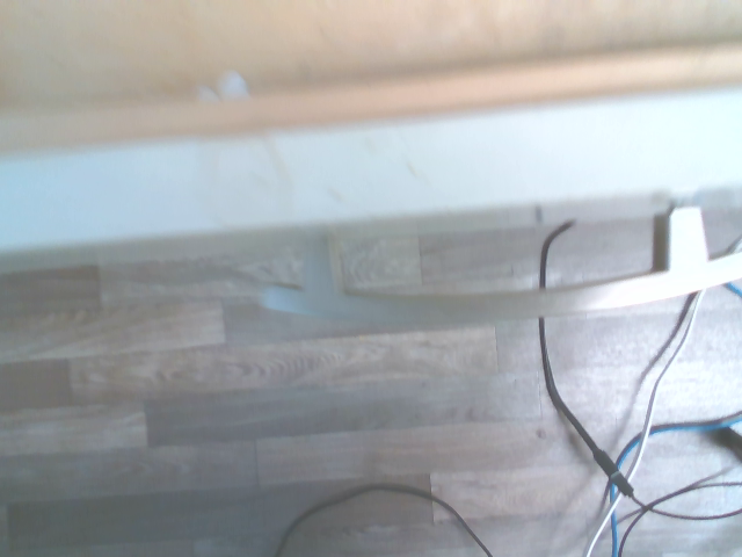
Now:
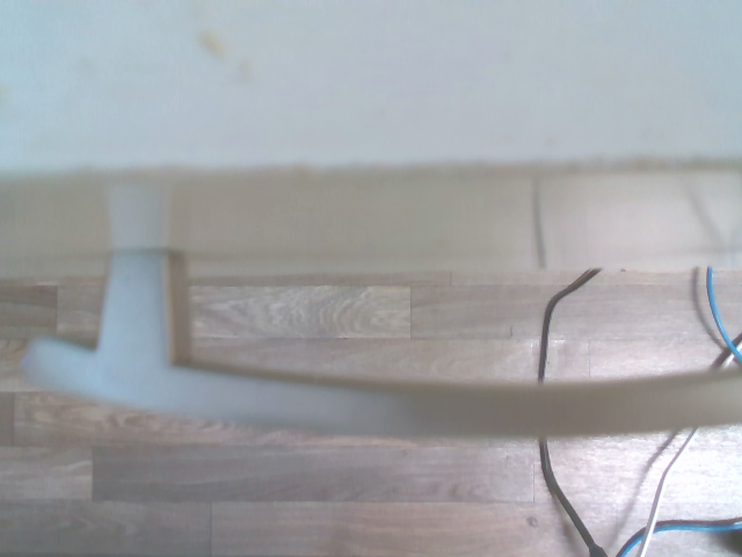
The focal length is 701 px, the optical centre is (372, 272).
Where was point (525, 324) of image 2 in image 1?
[524, 262]
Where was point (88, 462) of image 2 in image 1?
[141, 414]
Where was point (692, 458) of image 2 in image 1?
[681, 369]
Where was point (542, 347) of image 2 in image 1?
[540, 281]
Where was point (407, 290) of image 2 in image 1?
[415, 240]
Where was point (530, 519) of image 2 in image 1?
[539, 432]
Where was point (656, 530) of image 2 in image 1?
[652, 434]
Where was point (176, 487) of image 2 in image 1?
[223, 430]
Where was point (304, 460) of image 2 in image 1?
[334, 397]
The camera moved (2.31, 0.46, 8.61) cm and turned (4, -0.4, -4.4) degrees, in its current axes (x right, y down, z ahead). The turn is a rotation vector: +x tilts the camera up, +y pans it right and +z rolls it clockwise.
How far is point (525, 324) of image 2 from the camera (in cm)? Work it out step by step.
Match in image 1: (524, 262)
Lens distortion: small
Without the rotation = (524, 262) rotated by (-4, 0.4, 4.4) degrees = (528, 323)
Parallax in x = 528 - 525 = 3 px, too small to triangulate
Depth by eye ≈ 86.2 cm
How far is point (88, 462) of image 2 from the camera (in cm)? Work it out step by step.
Match in image 1: (141, 414)
Lens distortion: small
Without the rotation = (141, 414) rotated by (-4, 0.4, 4.4) degrees = (131, 447)
Parallax in x = 131 - 88 = 43 px
Pixels from centre = 131 - 372 = -241 px
Depth = (focal length · move right - pixels from centre · move ahead) / parallax = (701 · 2.31 - (-241) · 8.61) / 43 = (1619.31 - (-2075.01)) / 43 = 3694.32 / 43 = 85.9 cm
